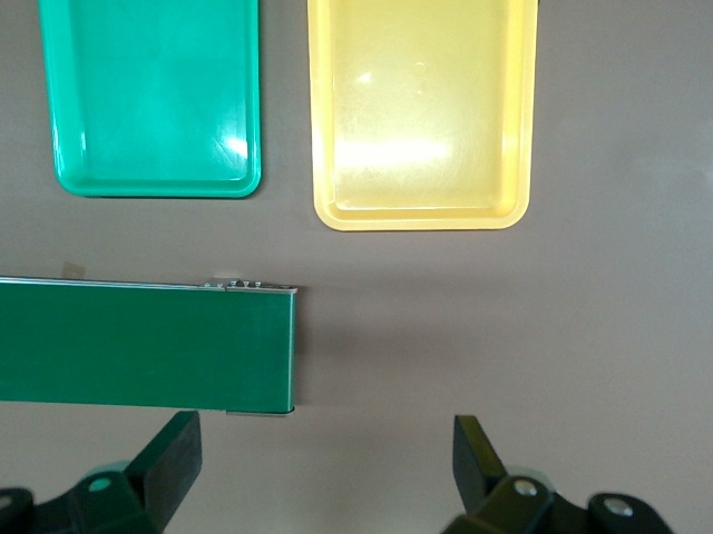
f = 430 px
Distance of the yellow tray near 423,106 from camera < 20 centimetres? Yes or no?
No
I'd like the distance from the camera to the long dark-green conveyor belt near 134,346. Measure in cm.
51.1 centimetres
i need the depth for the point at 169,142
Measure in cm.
54.1 centimetres
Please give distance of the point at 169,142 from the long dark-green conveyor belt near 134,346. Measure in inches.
10.1 inches
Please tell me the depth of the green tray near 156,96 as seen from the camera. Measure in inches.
21.0 inches
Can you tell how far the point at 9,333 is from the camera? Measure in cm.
50.8 centimetres
